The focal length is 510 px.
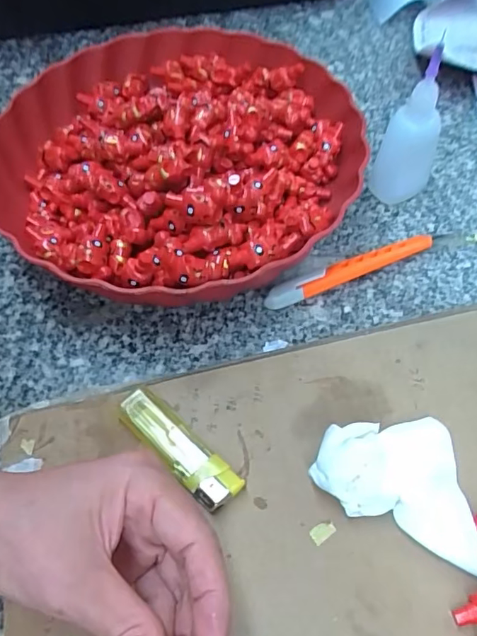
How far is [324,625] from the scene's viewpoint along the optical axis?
0.735 ft

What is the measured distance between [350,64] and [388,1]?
0.327ft

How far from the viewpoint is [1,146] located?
359mm

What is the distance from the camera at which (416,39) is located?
47.9cm

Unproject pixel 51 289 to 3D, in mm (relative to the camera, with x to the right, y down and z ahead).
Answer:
(-125, -18, 347)

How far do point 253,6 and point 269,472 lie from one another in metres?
0.457

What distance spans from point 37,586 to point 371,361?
8.02 inches

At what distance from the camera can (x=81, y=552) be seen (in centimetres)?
18.3

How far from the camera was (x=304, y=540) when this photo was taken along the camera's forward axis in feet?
0.804

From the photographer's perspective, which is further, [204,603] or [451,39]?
[451,39]

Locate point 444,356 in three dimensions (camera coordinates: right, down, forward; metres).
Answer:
(0.120, 0.023, 0.295)

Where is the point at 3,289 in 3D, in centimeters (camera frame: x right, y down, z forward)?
(-15.7, -1.8, 34.8)

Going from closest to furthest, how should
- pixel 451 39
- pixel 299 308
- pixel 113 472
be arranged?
pixel 113 472 → pixel 299 308 → pixel 451 39

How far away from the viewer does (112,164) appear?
34.0 cm

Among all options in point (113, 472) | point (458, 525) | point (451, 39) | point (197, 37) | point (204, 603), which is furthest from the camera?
point (451, 39)

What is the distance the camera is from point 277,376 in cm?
29.4

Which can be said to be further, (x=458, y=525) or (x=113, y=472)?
(x=458, y=525)

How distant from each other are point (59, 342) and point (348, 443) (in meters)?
0.190

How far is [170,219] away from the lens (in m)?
0.306

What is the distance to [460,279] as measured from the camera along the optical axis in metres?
0.337

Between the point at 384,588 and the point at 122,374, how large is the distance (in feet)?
0.609

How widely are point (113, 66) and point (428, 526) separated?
39.8cm
